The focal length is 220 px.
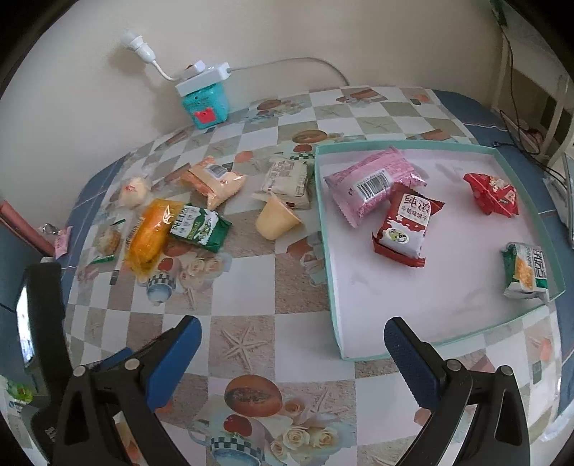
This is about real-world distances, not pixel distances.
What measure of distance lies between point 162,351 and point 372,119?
0.398 metres

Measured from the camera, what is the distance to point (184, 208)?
0.250m

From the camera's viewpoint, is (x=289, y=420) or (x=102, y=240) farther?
(x=102, y=240)

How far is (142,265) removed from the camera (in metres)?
0.238

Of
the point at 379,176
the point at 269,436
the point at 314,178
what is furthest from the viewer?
the point at 314,178

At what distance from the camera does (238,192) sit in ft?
0.904

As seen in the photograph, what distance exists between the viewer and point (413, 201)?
7.31 inches

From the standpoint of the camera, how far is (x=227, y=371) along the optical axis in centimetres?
17.6

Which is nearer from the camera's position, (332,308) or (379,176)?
(332,308)

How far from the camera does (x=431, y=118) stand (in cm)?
28.8

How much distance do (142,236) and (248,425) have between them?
0.241 metres

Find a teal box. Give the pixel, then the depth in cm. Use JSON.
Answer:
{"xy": [206, 102], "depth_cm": 34.3}

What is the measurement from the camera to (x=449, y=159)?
0.770ft

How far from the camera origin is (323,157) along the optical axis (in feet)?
0.830

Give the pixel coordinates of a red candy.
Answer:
[493,194]

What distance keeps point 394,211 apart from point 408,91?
1.257 feet

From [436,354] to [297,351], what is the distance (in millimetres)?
127

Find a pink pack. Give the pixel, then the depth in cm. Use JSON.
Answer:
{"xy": [373, 183], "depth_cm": 19.4}

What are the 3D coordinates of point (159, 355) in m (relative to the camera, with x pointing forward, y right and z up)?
(0.068, -0.051, -0.040)

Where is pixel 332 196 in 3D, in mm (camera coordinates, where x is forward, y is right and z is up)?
(237, 46, 62)

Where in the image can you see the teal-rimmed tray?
(332, 287)

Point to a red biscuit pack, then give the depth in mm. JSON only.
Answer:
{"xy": [405, 226], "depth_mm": 176}

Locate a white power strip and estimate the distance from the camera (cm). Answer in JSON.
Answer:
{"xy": [205, 77], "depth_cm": 30.2}
